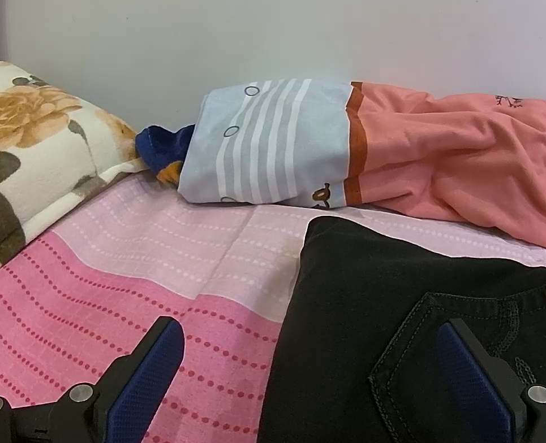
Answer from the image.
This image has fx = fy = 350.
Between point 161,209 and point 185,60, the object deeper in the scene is point 185,60.
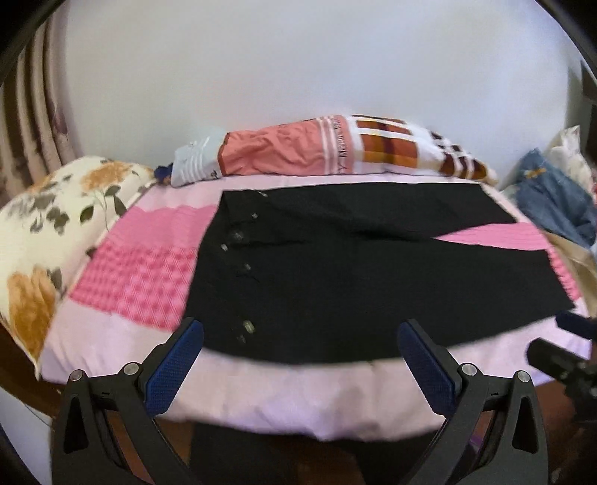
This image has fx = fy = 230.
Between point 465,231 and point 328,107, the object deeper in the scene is point 328,107.
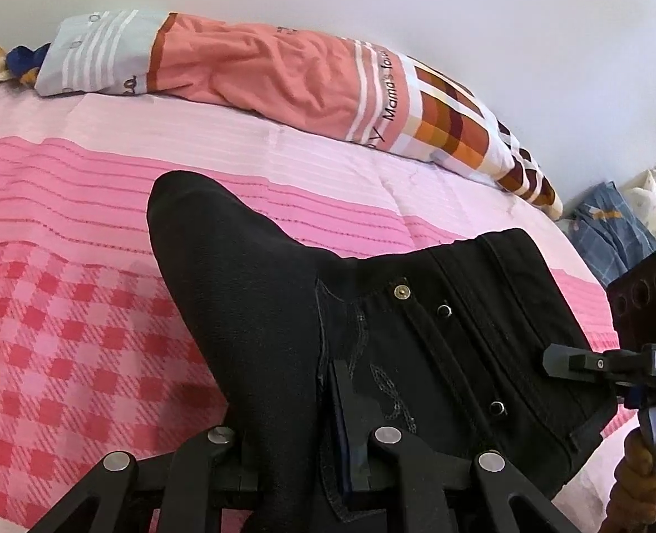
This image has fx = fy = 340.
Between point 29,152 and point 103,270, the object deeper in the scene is point 29,152.
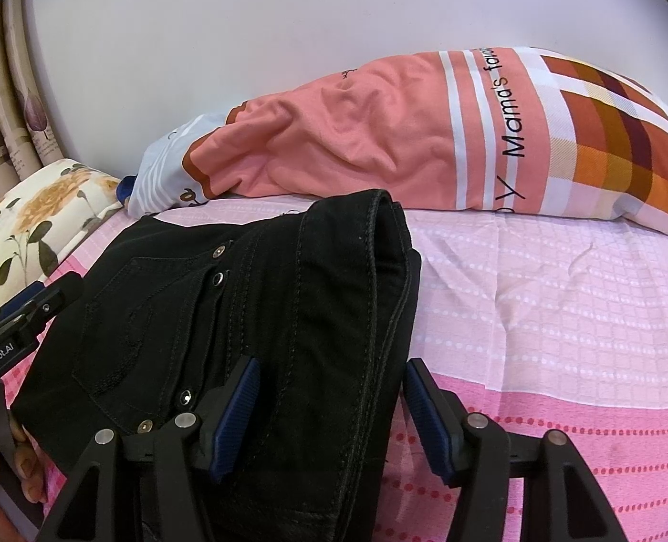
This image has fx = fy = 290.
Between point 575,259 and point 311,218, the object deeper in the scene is point 575,259.
